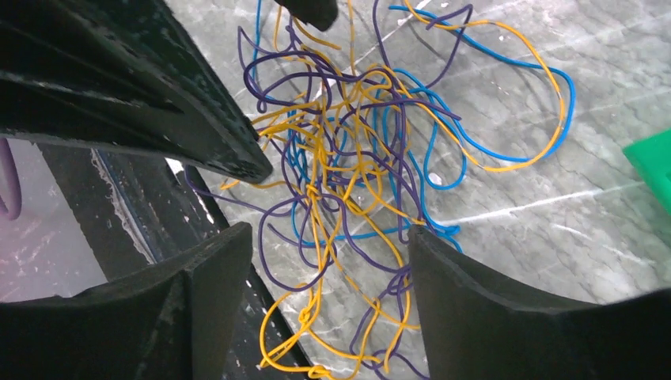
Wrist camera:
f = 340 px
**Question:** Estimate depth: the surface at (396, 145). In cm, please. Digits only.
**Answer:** 20.1

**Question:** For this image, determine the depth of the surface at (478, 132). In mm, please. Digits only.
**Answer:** 186

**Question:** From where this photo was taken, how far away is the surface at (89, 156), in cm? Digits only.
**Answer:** 28.0

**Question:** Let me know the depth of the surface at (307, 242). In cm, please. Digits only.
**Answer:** 22.3

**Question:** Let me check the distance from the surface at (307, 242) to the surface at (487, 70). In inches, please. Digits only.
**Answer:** 5.8

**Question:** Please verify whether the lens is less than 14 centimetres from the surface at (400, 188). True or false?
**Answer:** false

